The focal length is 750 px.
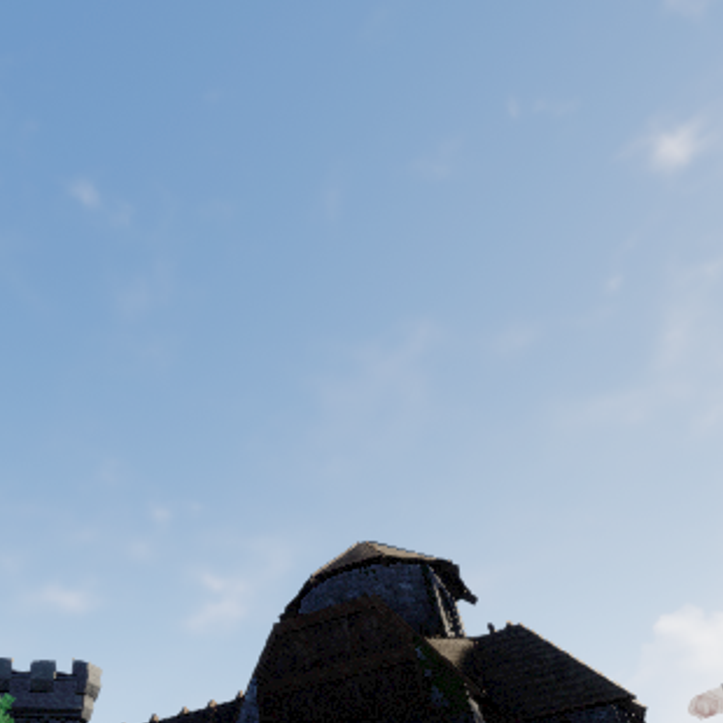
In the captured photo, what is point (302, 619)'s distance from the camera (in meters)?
20.1

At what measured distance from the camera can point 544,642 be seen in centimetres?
2168

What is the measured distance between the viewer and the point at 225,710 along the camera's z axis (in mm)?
23736

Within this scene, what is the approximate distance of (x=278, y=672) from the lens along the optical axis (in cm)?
1941

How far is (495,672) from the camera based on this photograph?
2118 cm

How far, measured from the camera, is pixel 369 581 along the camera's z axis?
78.4ft

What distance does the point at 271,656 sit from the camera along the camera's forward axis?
777 inches

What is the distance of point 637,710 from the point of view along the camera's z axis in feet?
60.9

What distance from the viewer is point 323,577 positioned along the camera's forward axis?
2432cm
